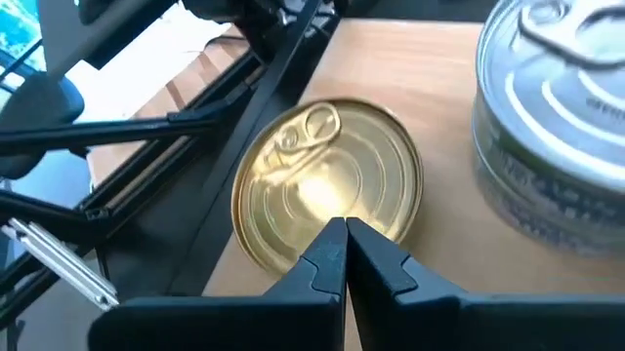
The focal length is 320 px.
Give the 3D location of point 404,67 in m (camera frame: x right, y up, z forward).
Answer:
(0.048, 0.060, 0.175)

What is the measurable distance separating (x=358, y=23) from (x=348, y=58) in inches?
1.12

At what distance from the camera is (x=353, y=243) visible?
86mm

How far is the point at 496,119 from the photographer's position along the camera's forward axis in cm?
8.9

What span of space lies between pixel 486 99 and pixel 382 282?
62mm

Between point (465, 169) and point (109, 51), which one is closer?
point (465, 169)

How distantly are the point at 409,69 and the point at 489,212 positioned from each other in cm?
8.7

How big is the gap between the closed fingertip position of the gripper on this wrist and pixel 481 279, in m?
0.058

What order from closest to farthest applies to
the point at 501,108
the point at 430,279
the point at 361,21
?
the point at 430,279 → the point at 501,108 → the point at 361,21

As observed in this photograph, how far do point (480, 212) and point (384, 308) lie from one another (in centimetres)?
8.7

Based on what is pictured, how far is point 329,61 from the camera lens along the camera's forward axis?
0.198 meters

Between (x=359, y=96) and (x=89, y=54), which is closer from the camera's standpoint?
(x=359, y=96)

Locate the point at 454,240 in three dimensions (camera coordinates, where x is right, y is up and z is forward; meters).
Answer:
(0.056, -0.026, 0.131)

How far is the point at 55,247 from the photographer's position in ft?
1.215

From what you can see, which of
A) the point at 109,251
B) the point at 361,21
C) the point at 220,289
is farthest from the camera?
the point at 109,251

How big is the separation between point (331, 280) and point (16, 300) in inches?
22.71

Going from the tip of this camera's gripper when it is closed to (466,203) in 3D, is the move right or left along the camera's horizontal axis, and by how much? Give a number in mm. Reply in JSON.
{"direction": "right", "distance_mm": 53}

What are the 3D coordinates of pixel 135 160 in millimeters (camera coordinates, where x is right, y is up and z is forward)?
(-262, 23, 452)

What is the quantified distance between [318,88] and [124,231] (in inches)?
14.99

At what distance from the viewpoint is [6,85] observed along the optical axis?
1900 millimetres

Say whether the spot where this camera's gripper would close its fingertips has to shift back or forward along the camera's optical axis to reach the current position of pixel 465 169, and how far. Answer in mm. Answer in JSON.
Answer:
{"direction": "forward", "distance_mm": 32}

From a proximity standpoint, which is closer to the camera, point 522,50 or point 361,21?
point 522,50

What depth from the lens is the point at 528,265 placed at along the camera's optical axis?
4.63 inches

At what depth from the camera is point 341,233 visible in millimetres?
89

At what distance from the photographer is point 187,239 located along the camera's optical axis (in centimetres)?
38.5

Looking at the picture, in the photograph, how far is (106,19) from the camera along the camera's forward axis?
22.41 inches

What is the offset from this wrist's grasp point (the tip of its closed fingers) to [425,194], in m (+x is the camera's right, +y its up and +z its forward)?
(0.038, 0.010, 0.035)
